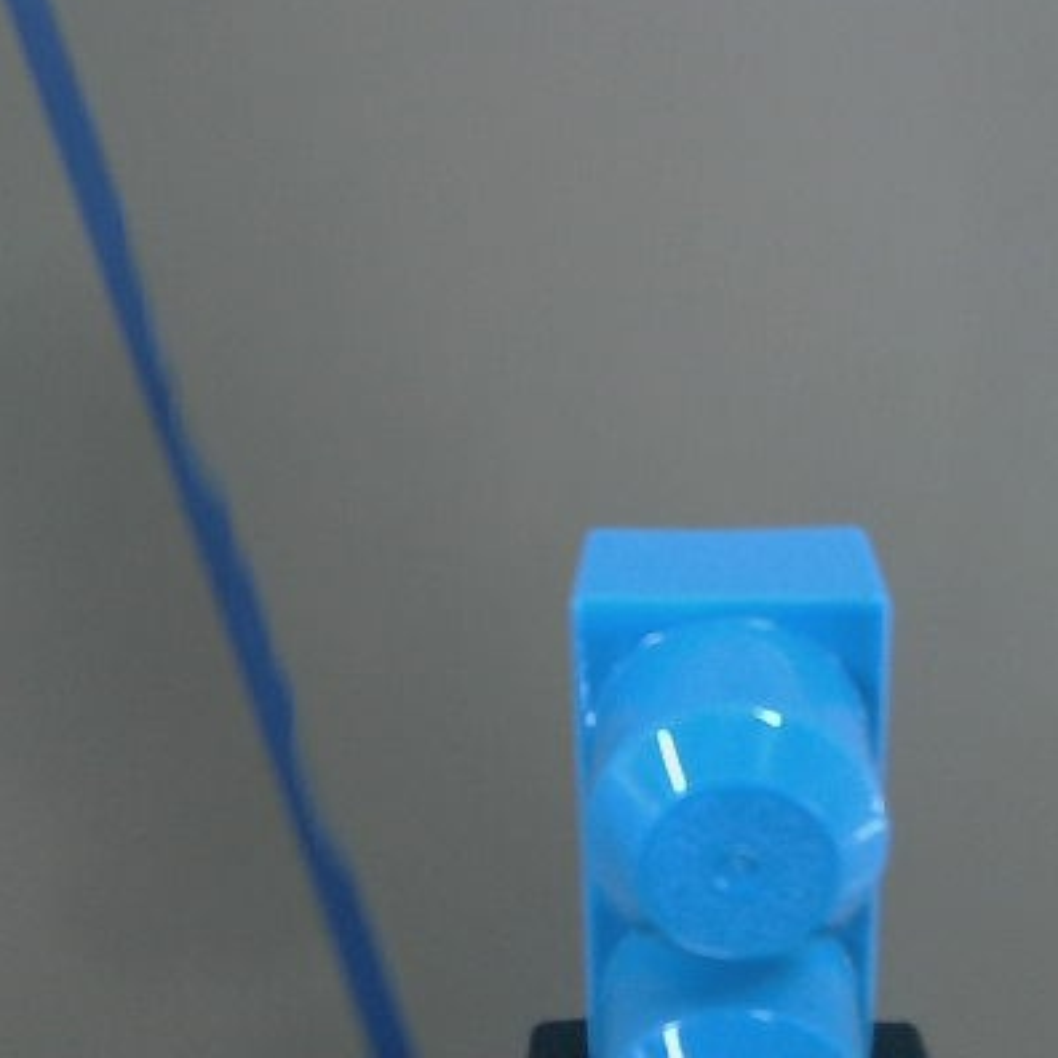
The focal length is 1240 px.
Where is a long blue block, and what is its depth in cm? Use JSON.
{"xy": [730, 650], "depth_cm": 13.5}
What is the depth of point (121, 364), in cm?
29.4
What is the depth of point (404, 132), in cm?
30.1
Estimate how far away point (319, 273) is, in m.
0.299
